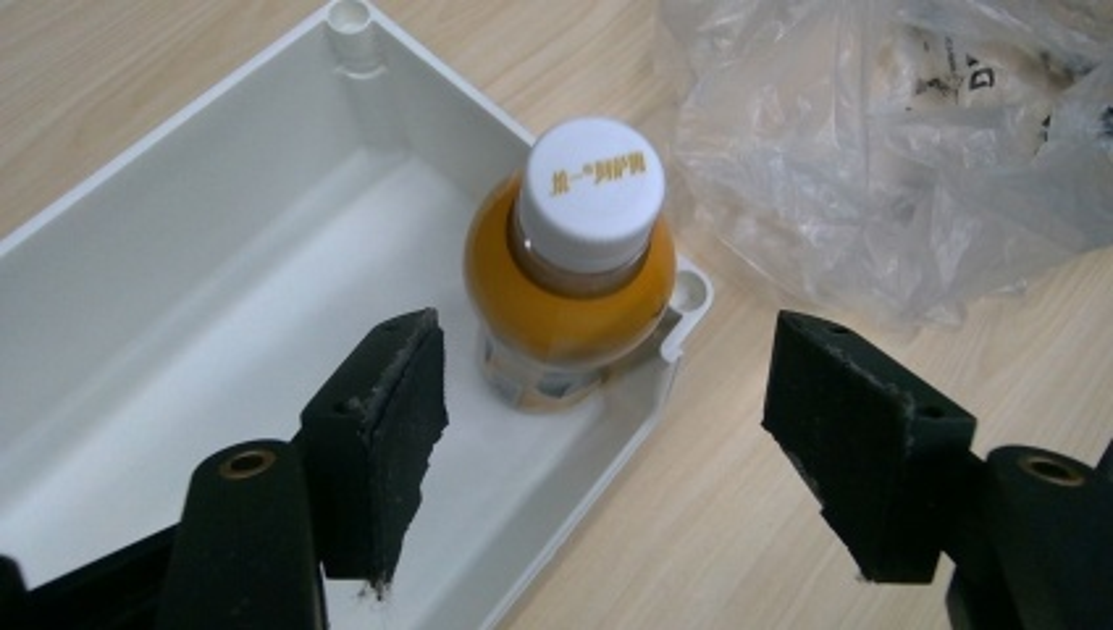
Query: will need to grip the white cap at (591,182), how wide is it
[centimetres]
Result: 2.8 cm.
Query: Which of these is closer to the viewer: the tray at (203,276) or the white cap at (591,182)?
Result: The white cap.
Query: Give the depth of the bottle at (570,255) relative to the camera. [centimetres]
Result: 12.1 cm.
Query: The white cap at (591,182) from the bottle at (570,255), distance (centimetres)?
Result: 1.6 cm.
